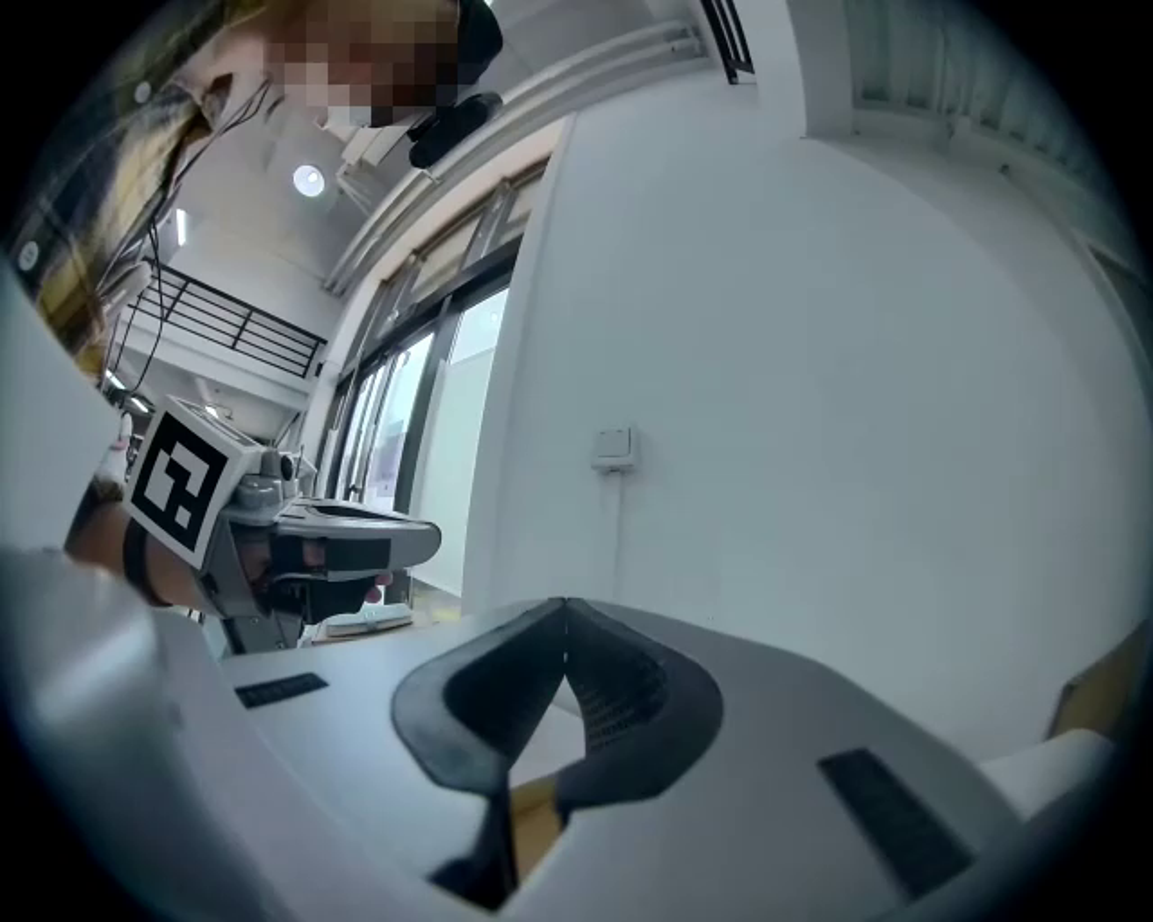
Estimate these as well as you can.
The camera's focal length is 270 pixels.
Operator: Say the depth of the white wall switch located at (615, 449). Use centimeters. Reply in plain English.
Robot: From where the picture was taken, the white wall switch located at (615, 449) is about 49.4 cm away.
